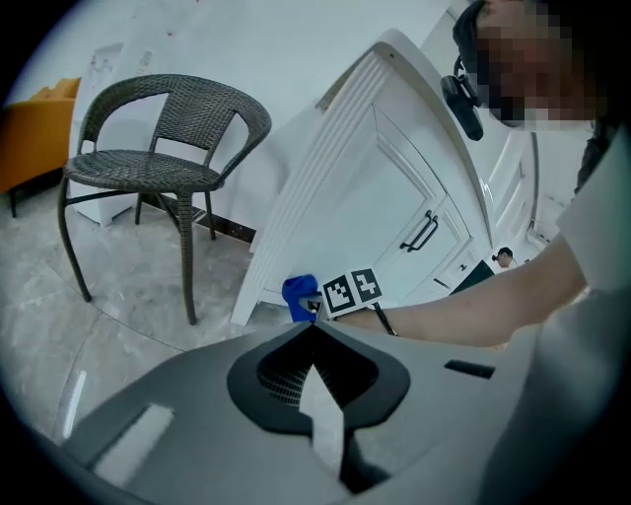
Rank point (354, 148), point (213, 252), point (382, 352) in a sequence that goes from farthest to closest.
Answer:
point (213, 252), point (354, 148), point (382, 352)

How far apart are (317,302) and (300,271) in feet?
0.304

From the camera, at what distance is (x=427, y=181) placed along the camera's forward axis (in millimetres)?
271

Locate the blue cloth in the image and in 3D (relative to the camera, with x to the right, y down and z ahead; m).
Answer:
[299, 295], at (-0.040, 0.111, 0.351)

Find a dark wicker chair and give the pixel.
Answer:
[159,167]

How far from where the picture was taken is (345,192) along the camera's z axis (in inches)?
10.33

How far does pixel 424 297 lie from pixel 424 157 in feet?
2.026

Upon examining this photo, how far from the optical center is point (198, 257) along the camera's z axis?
557 mm

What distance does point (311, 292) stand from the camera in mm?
356

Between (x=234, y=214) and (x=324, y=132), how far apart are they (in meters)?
0.673

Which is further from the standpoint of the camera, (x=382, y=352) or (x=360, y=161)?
(x=360, y=161)

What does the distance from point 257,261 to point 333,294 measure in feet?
0.579

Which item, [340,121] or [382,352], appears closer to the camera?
[382,352]

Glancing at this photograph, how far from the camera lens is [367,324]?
0.693ft

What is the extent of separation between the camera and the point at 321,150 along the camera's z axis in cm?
21.2

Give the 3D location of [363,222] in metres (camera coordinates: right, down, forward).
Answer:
(0.101, -0.059, 0.306)

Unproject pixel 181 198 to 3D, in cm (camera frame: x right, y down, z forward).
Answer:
(-23.6, -9.0, 20.2)

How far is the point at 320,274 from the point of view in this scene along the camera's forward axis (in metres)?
0.371

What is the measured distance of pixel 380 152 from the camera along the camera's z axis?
22.6 centimetres
